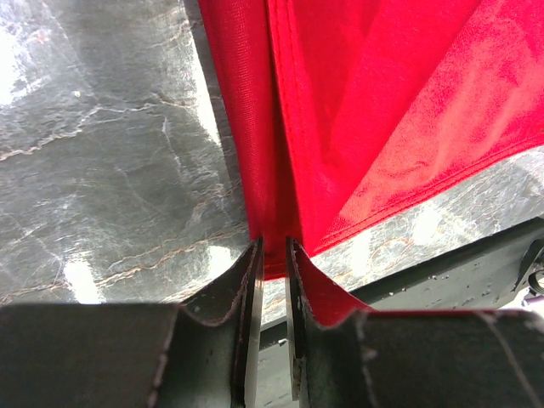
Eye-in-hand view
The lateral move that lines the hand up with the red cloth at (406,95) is 2.3 inches right.
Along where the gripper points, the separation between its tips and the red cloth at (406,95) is 1.9 inches.
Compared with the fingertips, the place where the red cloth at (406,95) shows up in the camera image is higher.
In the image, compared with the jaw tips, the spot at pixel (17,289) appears lower.
